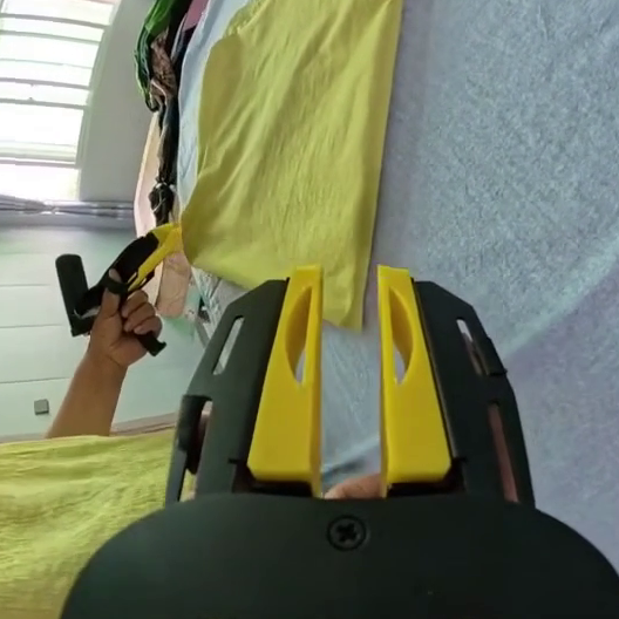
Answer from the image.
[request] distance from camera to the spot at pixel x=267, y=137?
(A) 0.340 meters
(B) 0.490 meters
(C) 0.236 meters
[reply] (A)
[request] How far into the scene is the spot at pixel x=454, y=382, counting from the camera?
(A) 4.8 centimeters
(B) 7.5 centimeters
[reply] (B)
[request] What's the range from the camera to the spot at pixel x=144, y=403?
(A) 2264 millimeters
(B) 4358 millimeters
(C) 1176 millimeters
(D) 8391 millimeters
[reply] (A)
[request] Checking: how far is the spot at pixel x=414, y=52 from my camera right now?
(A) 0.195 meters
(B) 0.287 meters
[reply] (A)
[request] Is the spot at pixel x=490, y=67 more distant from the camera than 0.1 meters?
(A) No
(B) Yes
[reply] (B)
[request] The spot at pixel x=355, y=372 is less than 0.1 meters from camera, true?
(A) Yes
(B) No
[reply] (B)
